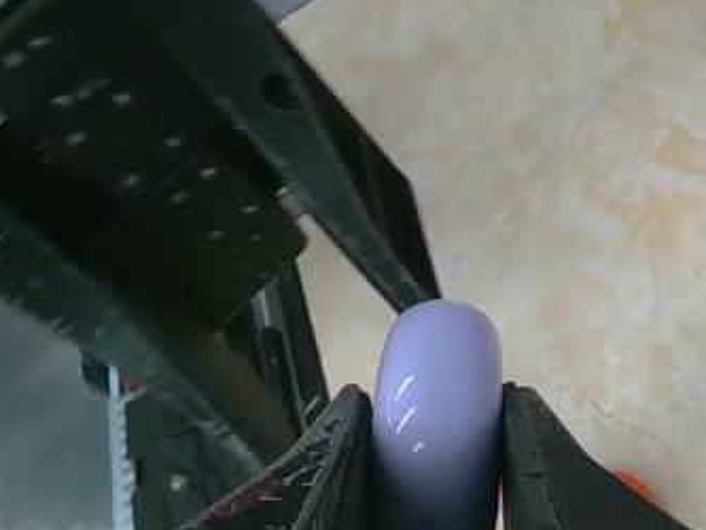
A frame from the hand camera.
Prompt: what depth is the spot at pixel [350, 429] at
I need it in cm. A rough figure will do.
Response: 12 cm

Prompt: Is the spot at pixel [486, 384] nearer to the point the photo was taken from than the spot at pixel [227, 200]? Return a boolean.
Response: True

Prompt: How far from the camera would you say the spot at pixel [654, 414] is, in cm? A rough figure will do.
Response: 38 cm

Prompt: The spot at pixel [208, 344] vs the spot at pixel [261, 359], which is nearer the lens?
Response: The spot at pixel [208, 344]

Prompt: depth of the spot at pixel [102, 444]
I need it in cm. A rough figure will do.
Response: 56 cm

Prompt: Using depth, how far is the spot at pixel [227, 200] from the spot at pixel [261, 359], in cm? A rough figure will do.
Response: 31 cm

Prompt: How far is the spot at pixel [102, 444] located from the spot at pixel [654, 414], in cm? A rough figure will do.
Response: 36 cm

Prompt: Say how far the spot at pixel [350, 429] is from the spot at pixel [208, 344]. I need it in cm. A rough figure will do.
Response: 11 cm

